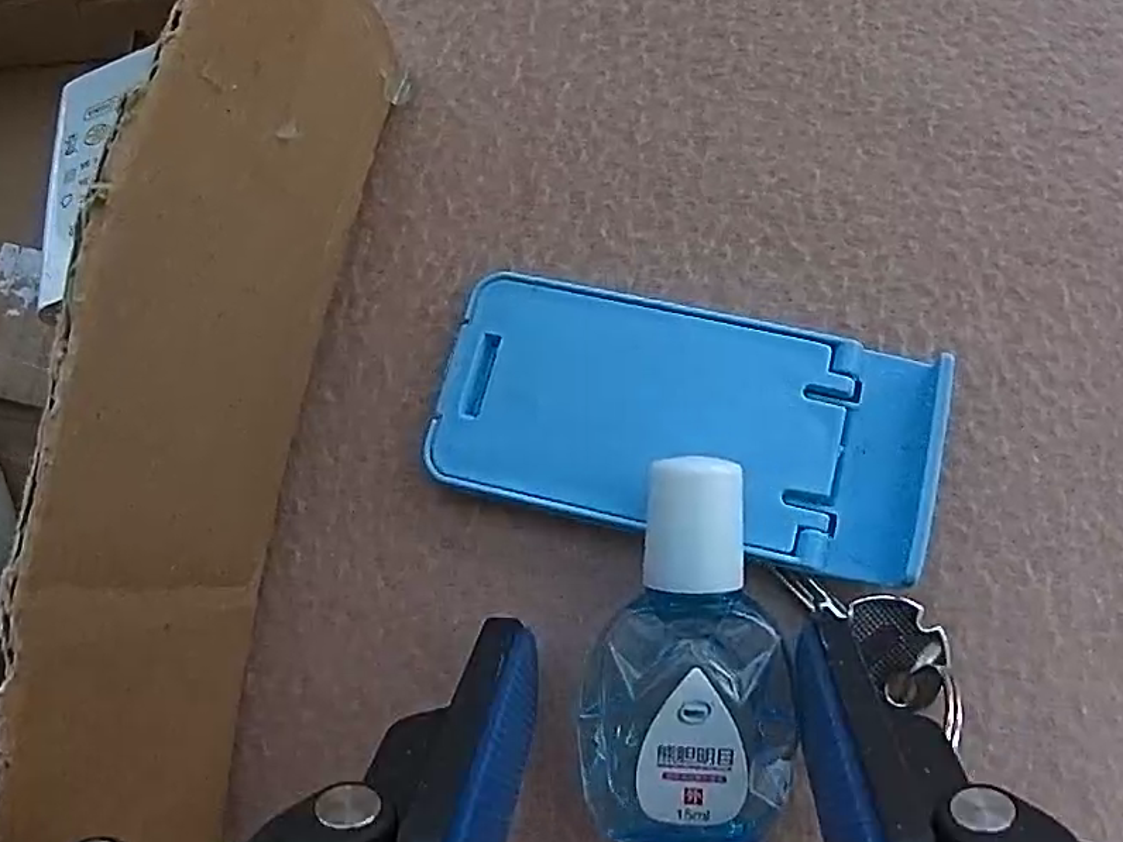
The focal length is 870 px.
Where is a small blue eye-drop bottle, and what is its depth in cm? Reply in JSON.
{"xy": [686, 696], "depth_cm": 10.8}
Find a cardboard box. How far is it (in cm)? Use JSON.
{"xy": [208, 288], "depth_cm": 10.0}
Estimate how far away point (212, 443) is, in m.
0.107
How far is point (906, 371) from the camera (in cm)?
13.3
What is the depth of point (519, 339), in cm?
13.5
